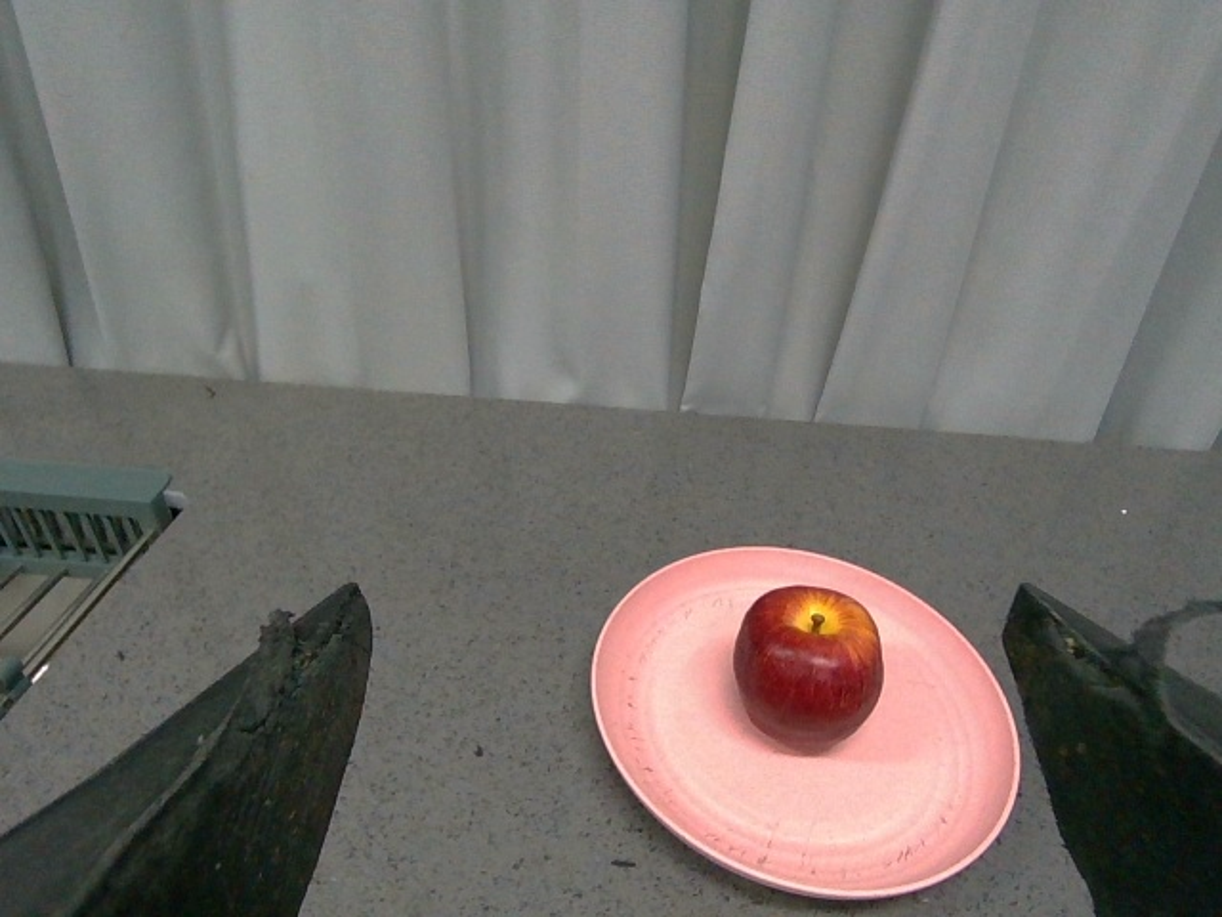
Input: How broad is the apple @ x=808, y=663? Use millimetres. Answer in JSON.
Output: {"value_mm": 74}
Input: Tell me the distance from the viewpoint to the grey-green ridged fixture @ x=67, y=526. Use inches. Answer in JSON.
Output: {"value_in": 23}
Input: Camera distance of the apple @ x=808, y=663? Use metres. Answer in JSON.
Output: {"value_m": 0.37}
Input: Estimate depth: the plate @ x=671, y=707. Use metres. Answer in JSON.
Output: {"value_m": 0.42}
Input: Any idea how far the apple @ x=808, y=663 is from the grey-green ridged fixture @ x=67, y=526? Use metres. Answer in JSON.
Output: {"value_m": 0.57}
